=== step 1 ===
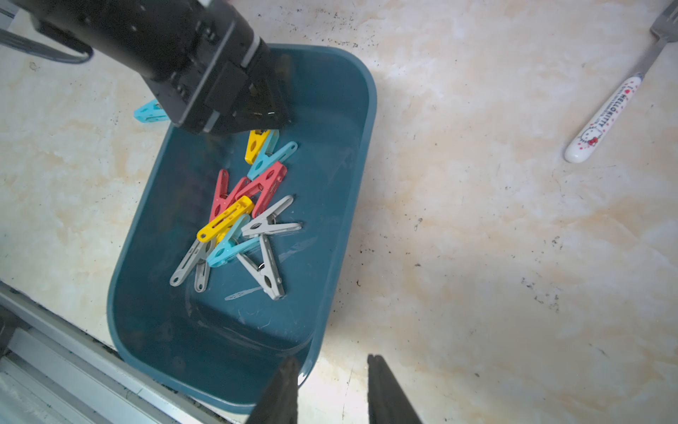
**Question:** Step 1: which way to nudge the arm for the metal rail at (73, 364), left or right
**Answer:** left

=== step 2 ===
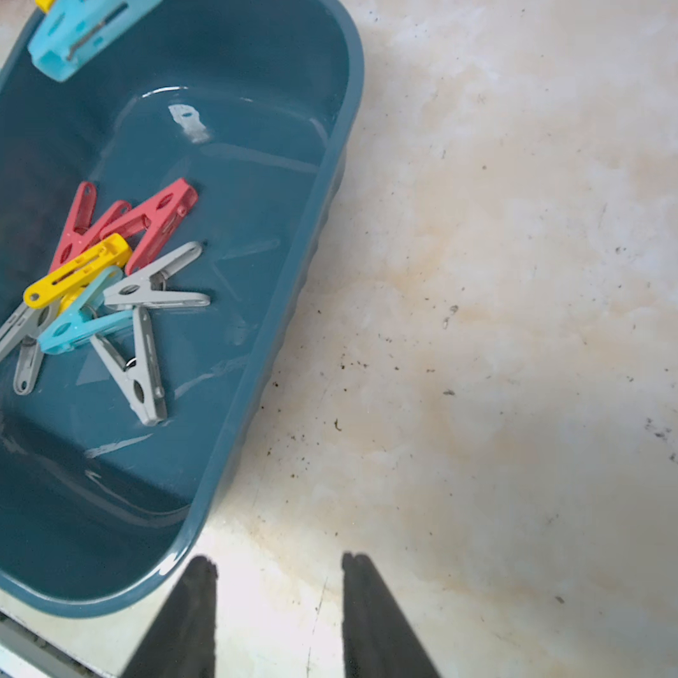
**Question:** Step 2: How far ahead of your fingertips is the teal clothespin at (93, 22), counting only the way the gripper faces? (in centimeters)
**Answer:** about 14.1 centimeters

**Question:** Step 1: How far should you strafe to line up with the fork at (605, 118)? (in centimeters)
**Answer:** right 20.7 centimeters

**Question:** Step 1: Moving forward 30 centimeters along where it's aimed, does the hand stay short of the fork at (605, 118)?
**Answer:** no

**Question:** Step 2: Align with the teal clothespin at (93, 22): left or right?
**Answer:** left

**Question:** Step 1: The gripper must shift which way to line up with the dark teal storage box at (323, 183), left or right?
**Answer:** left

